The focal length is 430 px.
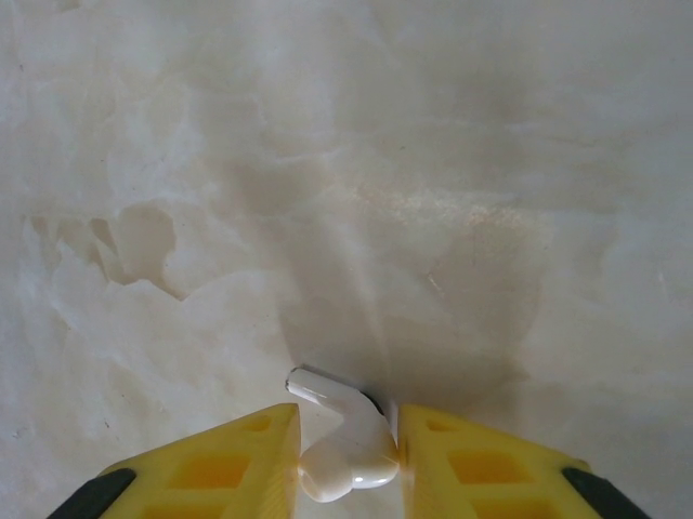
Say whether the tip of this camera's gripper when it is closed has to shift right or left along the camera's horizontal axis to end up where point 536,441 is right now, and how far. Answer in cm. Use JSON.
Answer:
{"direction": "right", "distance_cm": 3.7}

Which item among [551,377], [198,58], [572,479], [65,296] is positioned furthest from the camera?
[65,296]

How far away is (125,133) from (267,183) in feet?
0.181

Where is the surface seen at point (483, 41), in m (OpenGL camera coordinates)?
(0.025, 0.041, -0.078)

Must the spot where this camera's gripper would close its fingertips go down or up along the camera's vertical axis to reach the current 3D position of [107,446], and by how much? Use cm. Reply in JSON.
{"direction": "down", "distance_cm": 3.2}

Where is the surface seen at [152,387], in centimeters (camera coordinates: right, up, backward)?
(-6.3, -4.0, -13.8)

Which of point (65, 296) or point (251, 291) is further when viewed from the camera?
point (65, 296)

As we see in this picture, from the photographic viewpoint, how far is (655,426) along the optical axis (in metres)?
0.074

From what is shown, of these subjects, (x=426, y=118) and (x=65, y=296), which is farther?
(x=65, y=296)

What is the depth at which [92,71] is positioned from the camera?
0.129 meters

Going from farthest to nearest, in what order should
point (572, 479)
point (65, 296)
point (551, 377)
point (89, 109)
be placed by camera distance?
point (65, 296), point (89, 109), point (551, 377), point (572, 479)

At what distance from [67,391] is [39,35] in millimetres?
127

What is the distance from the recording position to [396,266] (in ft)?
0.303

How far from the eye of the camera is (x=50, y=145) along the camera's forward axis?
0.145 meters

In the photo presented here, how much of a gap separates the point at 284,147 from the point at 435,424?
0.069 meters

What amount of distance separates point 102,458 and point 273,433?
0.122 meters

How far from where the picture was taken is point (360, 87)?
90 millimetres

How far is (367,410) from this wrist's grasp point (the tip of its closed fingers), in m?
0.006

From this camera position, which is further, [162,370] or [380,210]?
[162,370]

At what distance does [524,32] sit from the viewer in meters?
0.075

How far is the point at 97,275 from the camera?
143 millimetres

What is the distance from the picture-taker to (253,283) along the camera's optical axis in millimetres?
112

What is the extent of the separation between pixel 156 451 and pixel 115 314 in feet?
0.283

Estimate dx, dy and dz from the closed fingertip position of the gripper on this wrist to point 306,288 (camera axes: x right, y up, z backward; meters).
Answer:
(-0.010, 0.029, -0.011)

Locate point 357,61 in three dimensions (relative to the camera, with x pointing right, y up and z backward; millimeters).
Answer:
(2, 43, -90)

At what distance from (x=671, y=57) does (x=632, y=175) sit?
0.72 inches

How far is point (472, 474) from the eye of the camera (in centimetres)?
7.2
